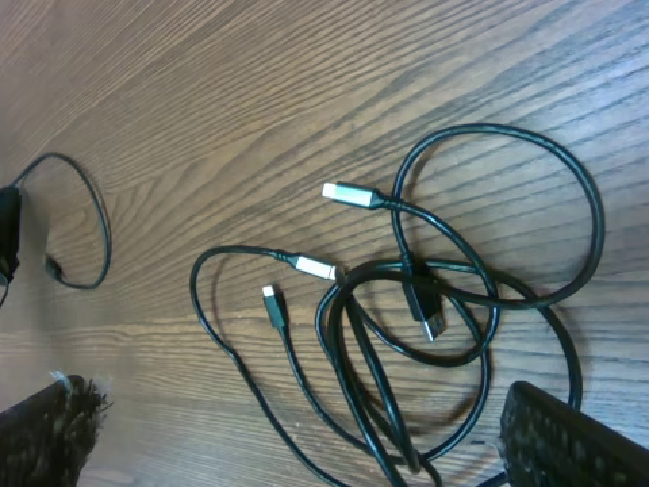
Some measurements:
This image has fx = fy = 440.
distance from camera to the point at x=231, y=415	34.9 cm
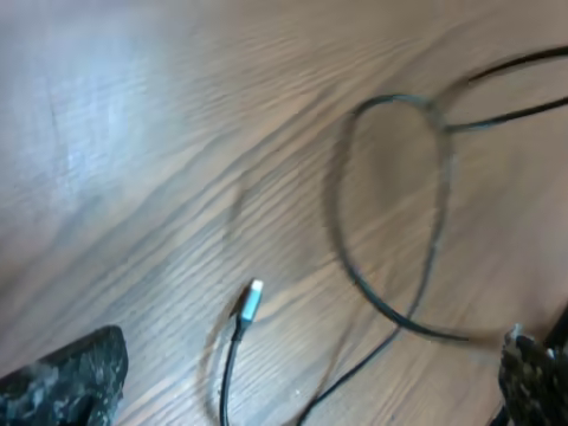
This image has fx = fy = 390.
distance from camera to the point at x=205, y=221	25.5 cm
